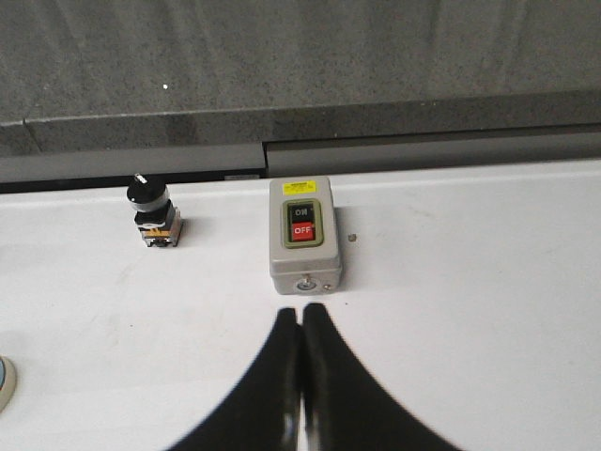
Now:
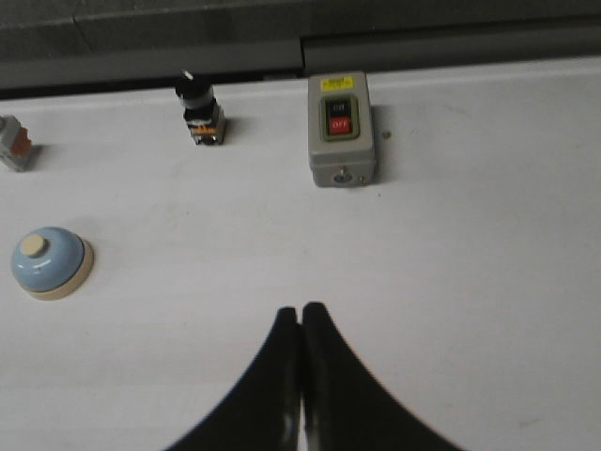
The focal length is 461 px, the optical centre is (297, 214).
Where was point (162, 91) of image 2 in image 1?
[116, 190]
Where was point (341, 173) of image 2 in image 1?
[304, 281]
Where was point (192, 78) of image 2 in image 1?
[145, 181]
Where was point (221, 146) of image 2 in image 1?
[175, 248]
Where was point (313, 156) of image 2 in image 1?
[274, 264]
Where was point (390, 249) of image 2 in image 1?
hidden
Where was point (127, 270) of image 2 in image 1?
[54, 398]
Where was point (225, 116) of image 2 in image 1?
[182, 216]
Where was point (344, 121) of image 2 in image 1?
[307, 227]
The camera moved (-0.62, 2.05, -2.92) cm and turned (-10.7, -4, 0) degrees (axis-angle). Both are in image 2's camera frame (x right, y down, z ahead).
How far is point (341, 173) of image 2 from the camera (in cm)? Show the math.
Same point in image 1: (304, 281)
Lens distortion: small
Corrected for the turn = (304, 281) rotated by (10.7, 4, 0) degrees = (336, 194)
Shift in y = 194 - 173 = 21 px
Pixels from centre = 194 - 214 = -20 px
Depth = (focal length * move down - pixels from centre * move ahead) / shift = (461 * 2.05 - (-20) * (-2.92)) / 21 = (945.05 - 58.4) / 21 = 886.65 / 21 = 42.2 cm
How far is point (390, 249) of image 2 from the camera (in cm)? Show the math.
Same point in image 1: hidden, so can't triangulate
Depth by eye ≈ 39.5 cm
